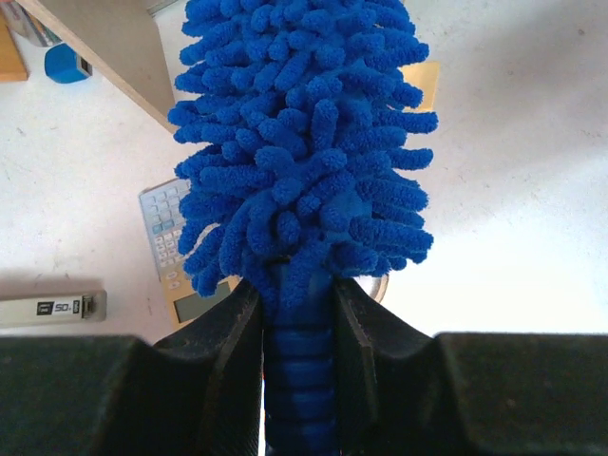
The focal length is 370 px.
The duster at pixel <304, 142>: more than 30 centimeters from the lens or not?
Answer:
No
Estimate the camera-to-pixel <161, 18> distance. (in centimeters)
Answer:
Around 45.4 centimeters
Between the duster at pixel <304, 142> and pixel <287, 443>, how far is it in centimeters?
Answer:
Around 9.3 centimeters
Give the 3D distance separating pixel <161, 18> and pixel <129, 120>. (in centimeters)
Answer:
Around 13.6 centimeters
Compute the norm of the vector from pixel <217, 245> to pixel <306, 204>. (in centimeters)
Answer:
Around 3.6 centimeters
